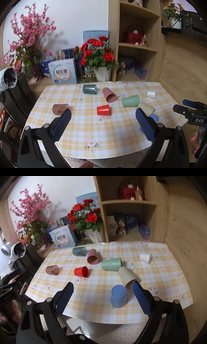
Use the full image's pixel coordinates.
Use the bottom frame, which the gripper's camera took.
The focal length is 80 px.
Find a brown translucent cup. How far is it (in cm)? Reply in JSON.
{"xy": [52, 270], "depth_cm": 47.0}
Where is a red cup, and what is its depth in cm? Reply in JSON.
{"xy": [81, 271], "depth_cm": 41.6}
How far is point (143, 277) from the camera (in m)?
0.39
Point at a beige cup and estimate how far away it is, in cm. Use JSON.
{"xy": [127, 276], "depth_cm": 33.9}
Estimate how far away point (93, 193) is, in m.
0.59
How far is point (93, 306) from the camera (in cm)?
32.3
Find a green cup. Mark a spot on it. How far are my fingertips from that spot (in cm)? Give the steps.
Where the fingertips would meet: pixel (102, 284), depth: about 12.9 cm
Green cup: pixel (111, 264), depth: about 42.1 cm
Ahead = object depth - fingertip depth = 42.1 - 12.9 = 29.2 cm
Right of the fingertips: about 4.9 cm
Down from the fingertips: about -2.2 cm
Total distance = sqrt(ahead^2 + right^2 + down^2) = sqrt(29.2^2 + 4.9^2 + (-2.2)^2) = 29.7 cm
